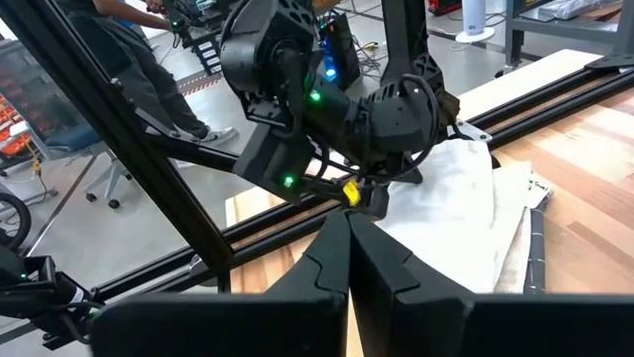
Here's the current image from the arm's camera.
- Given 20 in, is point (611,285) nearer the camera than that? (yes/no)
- Yes.
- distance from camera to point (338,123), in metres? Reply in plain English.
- The camera sees point (338,123) at a depth of 0.319 m.
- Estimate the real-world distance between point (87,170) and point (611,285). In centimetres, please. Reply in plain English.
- The direct distance between point (87,170) and point (611,285) works out to 342.8 cm.
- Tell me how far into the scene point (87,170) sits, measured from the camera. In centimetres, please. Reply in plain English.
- Looking through the camera, point (87,170) is about 282.4 cm away.
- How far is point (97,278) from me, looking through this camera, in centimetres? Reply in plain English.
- The camera sees point (97,278) at a depth of 159.9 cm.
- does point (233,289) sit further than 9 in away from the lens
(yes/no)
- Yes.
